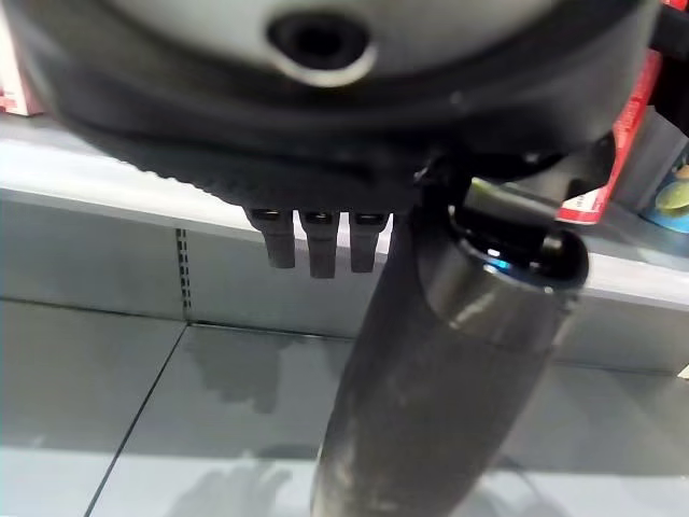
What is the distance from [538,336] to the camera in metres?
0.067

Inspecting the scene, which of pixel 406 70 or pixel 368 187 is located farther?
pixel 368 187

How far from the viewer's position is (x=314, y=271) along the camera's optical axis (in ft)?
0.544

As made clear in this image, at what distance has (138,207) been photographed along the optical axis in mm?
177

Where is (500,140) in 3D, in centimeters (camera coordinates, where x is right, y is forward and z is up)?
(2.4, 5.7, 2.3)

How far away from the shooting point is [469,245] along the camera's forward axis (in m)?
0.065

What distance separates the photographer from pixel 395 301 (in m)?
0.080

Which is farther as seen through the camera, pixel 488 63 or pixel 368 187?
pixel 368 187

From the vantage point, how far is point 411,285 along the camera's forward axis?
0.075 meters

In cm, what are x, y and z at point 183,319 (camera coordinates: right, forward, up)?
(-30.1, 55.8, -8.2)

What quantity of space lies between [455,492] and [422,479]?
0.011m

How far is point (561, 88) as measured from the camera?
50 mm

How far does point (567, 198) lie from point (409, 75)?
0.142 ft

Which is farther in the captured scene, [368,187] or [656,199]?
[656,199]

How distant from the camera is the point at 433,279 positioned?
0.070 m

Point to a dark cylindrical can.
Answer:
(443, 377)

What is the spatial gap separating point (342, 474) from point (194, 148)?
100 millimetres
